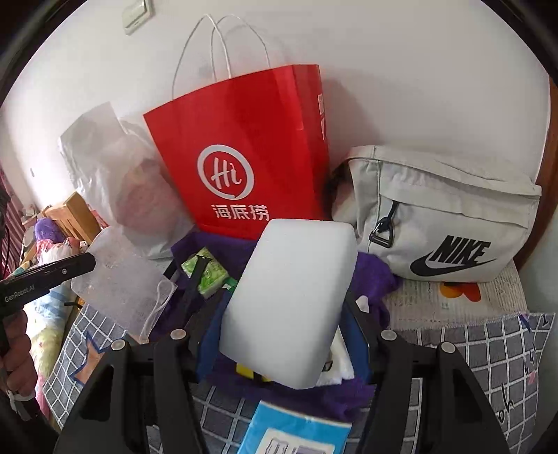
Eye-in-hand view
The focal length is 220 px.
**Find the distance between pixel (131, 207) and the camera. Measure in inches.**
11.7 in

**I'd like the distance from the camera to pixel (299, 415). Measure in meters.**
0.142 m

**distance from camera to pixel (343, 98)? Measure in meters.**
0.259 m

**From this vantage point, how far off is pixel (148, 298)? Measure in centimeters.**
17.6 cm

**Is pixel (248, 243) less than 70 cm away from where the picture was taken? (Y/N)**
Y

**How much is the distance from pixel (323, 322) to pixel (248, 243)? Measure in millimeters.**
265 mm

